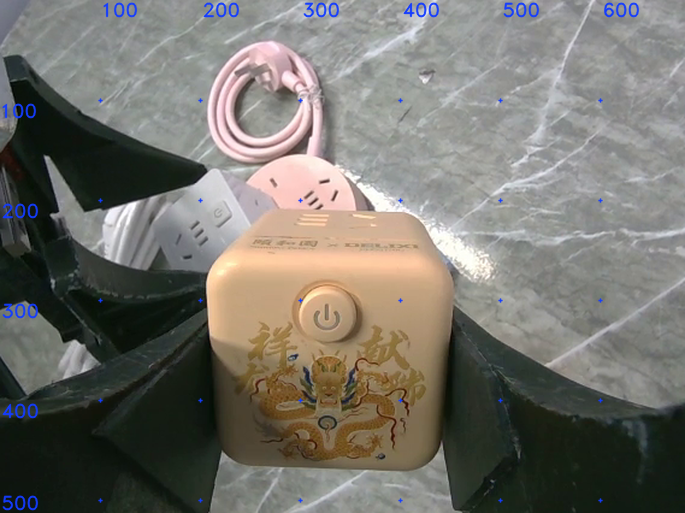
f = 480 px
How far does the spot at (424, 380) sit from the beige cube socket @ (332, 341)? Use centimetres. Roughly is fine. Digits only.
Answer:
2
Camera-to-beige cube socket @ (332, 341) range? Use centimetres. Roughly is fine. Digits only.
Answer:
11
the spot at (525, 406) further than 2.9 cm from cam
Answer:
yes
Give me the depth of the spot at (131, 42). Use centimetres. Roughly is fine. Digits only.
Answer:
48
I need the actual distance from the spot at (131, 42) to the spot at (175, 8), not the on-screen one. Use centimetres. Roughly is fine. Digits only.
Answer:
6
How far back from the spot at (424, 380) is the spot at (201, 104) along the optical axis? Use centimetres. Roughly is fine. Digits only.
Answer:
31
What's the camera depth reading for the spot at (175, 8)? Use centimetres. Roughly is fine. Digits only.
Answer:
46
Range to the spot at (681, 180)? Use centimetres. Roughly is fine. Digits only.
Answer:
27
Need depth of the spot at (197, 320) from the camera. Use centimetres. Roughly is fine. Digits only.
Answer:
12
